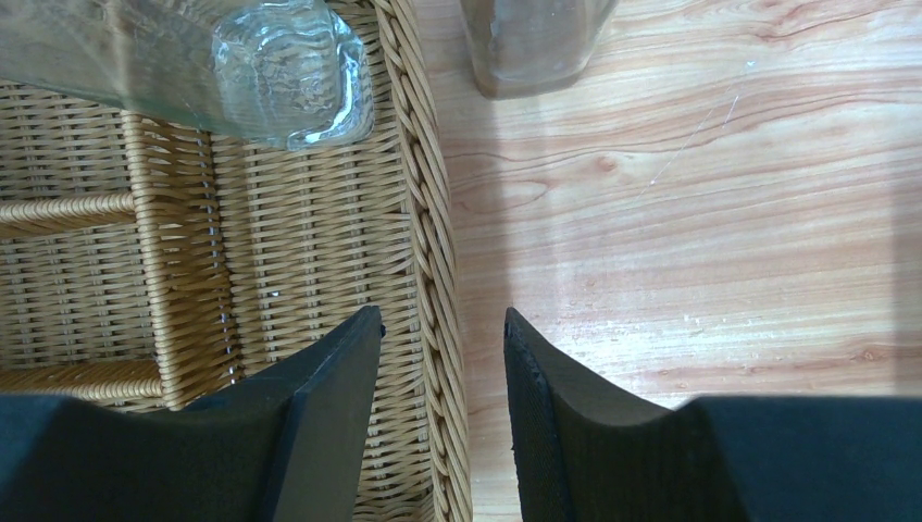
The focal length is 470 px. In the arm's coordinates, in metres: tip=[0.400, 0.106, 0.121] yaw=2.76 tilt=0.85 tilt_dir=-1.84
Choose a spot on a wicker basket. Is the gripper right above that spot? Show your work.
Wicker basket: at (200, 245)
Going straight down, the gripper lands at: (453, 305)
Error right in the picture ≈ -0.131 m
Error up in the picture ≈ 0.024 m
Picture right, in the arm's axes = (cos(yaw), sin(yaw)) = (cos(2.76), sin(2.76)) = (-0.928, 0.372)
Picture up, in the arm's axes = (-sin(yaw), cos(yaw)) = (-0.372, -0.928)
Move = error right × picture right + error up × picture up = -0.131 × (-0.928, 0.372) + 0.024 × (-0.372, -0.928) = (0.113, -0.071) m
Target = tip + move = (0.400, 0.106) + (0.113, -0.071) = (0.513, 0.035) m
Distance to move = √(0.113² + (-0.071)²) = 0.133 m
Lined up (within 0.02 m)? 0.133 ≥ 0.02, so no
